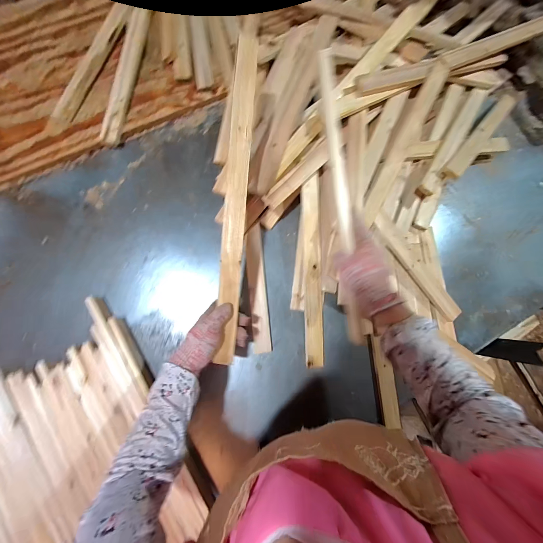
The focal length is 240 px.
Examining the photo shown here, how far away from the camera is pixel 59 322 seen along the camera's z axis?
537 mm

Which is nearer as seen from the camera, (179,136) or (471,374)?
(471,374)

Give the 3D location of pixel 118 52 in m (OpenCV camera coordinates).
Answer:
(-0.397, -0.565, 0.608)

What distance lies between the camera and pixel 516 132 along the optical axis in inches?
28.12

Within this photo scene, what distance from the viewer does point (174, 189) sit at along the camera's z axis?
1.968 ft

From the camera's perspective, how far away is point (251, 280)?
0.570 metres

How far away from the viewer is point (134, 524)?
0.830 ft

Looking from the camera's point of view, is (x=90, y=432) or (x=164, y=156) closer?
(x=90, y=432)

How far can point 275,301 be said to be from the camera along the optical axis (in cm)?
58.4

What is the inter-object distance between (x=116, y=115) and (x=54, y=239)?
0.340m

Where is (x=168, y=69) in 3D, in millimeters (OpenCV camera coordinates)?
(-273, -533, 621)

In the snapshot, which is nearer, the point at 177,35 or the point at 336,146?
the point at 336,146

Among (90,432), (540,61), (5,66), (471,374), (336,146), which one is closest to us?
(471,374)

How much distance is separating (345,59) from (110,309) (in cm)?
82.9

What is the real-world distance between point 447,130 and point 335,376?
68.7 cm

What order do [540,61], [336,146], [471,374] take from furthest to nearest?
[540,61] > [336,146] > [471,374]

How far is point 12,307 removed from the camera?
51.1cm

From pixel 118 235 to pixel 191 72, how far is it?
470 mm

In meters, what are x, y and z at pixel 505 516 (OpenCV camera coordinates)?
(0.148, 0.155, 0.149)

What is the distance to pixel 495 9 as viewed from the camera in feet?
2.193

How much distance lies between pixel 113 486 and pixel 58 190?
2.079 ft

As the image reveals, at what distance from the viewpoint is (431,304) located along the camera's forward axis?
1.915 ft

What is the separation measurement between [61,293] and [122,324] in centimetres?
16.4
